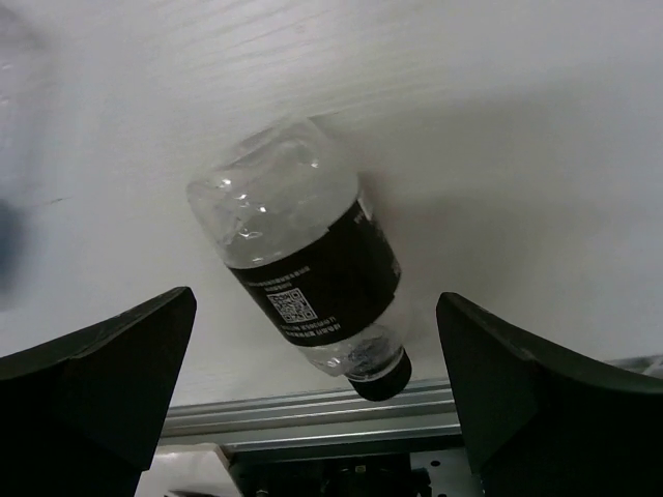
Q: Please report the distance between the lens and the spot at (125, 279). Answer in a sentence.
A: The range from the camera to the spot at (125, 279) is 22.8 cm.
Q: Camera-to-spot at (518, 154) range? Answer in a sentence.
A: The camera sees the spot at (518, 154) at a depth of 17.4 cm.
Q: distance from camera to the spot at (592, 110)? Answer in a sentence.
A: Measured from the camera, the spot at (592, 110) is 16.2 cm away.
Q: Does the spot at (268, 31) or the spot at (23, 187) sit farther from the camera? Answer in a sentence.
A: Of the spot at (268, 31) and the spot at (23, 187), the more remote from the camera is the spot at (23, 187).
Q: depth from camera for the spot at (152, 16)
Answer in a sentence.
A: The scene depth at the spot at (152, 16) is 16.0 cm.
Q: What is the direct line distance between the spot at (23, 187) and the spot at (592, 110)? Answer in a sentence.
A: In the real scene, the spot at (23, 187) and the spot at (592, 110) are separated by 26.7 cm, point to point.
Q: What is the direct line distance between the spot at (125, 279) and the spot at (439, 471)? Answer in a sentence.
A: The vector from the spot at (125, 279) to the spot at (439, 471) has a length of 24.2 cm.
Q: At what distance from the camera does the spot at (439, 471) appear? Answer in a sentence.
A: The depth of the spot at (439, 471) is 28.1 cm.
